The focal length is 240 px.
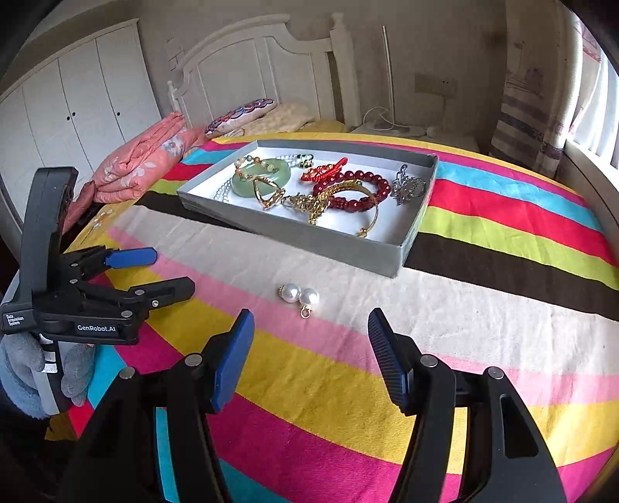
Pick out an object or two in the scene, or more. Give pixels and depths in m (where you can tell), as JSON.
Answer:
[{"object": "dark red bead bracelet", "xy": [359, 190]}, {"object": "embroidered pillow", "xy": [240, 112], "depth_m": 0.891}, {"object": "folded pink quilt", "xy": [142, 158], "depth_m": 0.858}, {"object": "red knotted cord", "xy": [325, 170]}, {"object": "white headboard", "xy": [255, 58], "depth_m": 0.918}, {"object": "silver brooch", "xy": [408, 185], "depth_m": 0.221}]

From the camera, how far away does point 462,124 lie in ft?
2.41

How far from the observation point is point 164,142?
96.0 centimetres

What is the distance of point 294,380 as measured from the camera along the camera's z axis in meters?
0.12

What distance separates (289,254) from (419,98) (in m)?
0.99

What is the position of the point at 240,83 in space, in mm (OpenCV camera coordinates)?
(-411, -1005, 1078)

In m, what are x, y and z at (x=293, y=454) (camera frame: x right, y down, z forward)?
(-0.009, 0.105, 0.094)

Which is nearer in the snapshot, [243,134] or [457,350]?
[457,350]

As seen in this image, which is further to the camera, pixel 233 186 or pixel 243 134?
pixel 243 134

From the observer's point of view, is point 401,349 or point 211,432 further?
point 211,432

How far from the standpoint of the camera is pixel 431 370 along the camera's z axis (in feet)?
0.22

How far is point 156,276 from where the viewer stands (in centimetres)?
21.0

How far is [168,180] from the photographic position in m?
0.42

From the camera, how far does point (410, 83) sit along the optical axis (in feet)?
2.41

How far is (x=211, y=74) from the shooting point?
3.616 feet

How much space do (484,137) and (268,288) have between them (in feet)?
3.49

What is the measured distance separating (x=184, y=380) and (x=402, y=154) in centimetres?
29.3

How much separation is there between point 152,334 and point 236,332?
0.13 m
